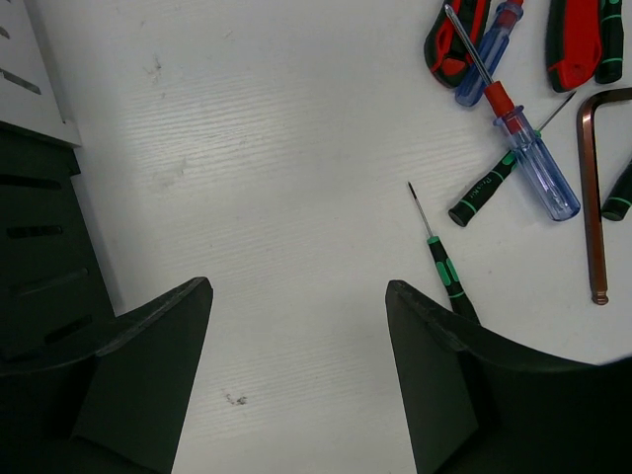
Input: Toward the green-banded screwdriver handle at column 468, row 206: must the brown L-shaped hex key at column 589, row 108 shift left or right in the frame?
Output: left
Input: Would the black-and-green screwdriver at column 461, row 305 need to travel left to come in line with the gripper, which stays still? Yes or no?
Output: yes
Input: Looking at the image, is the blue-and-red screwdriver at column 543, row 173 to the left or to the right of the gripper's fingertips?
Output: right
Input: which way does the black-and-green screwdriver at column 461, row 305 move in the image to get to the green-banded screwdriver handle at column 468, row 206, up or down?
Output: up
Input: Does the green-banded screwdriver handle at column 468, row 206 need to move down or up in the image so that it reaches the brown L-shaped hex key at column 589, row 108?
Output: up
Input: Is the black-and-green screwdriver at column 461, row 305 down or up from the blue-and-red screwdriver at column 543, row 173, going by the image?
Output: down
